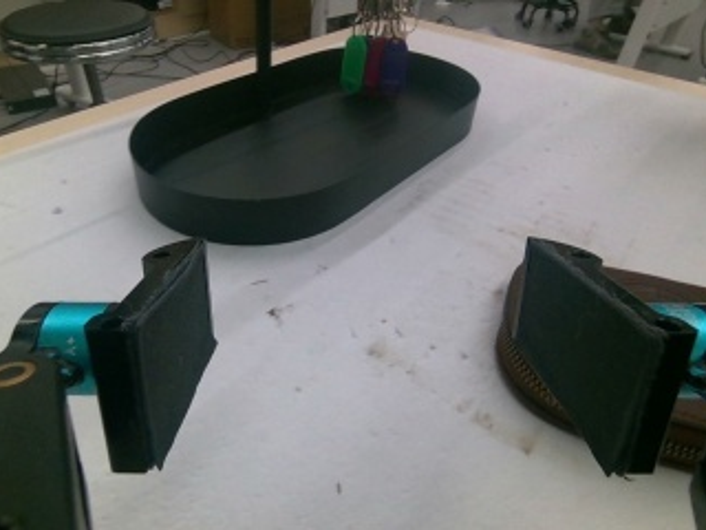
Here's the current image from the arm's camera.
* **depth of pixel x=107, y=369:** 68 mm
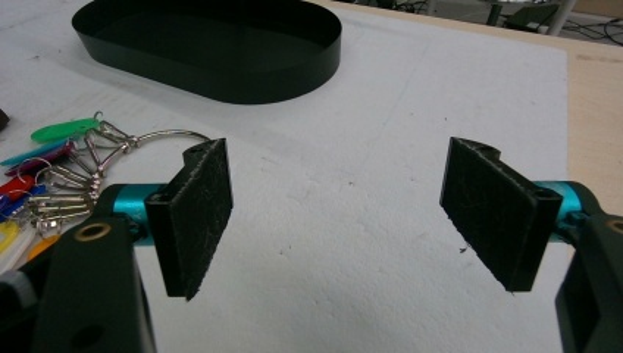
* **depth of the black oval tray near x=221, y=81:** 253 mm
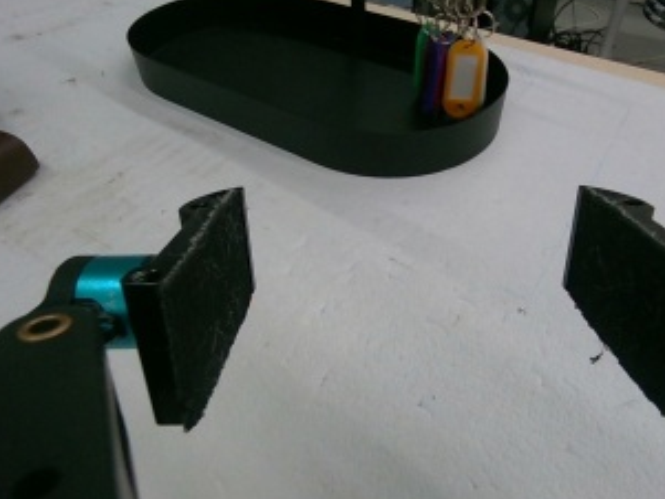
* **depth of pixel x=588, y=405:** 171 mm
